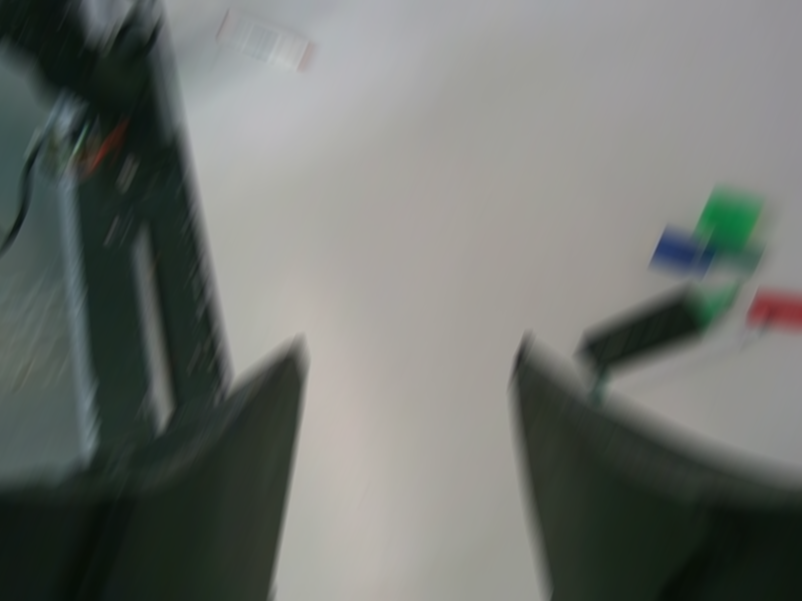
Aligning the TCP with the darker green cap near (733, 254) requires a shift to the right.
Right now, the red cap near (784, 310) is 27.5 cm from the gripper tips.
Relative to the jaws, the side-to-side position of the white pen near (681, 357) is 16.2 cm right.
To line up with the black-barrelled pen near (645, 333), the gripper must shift right.
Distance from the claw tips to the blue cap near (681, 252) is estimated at 25.8 cm.
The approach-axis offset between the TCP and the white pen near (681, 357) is 9.5 cm.
